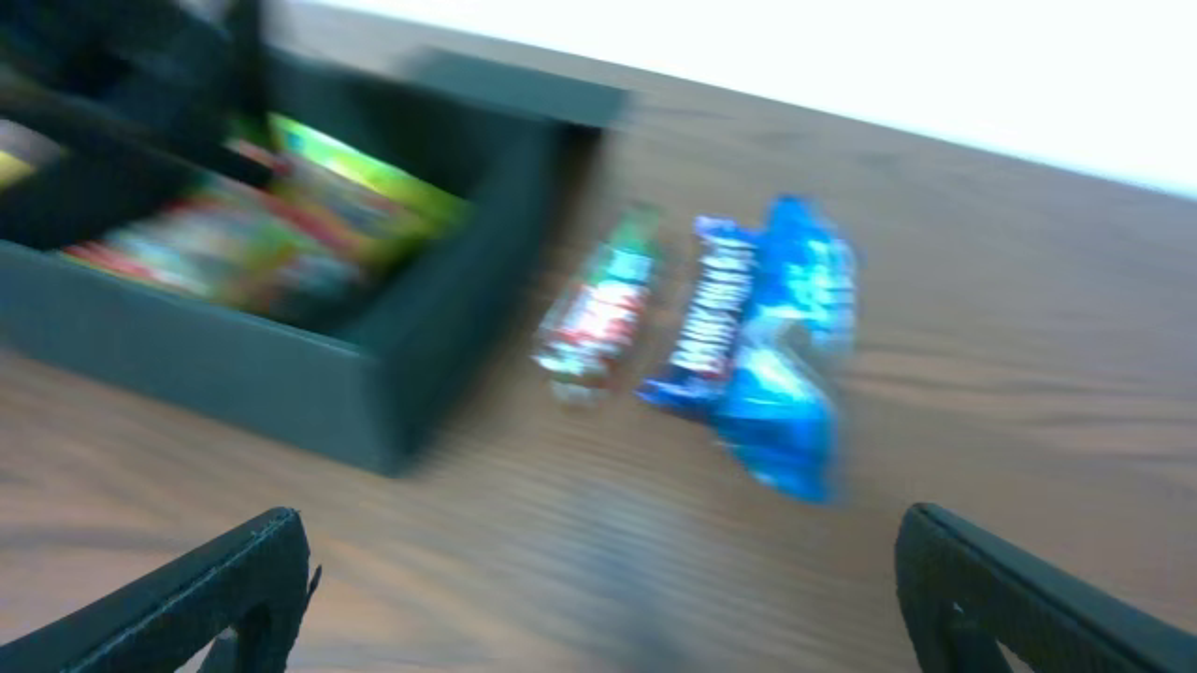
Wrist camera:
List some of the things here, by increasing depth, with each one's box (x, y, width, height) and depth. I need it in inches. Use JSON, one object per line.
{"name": "black box", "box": [0, 54, 623, 419], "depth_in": 8.3}
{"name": "blue snack wrapper", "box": [713, 196, 144, 307], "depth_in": 9.7}
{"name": "blue snack wrapper", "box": [638, 217, 121, 202], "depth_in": 11.2}
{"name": "yellow green snack packet", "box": [269, 114, 197, 159], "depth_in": 13.2}

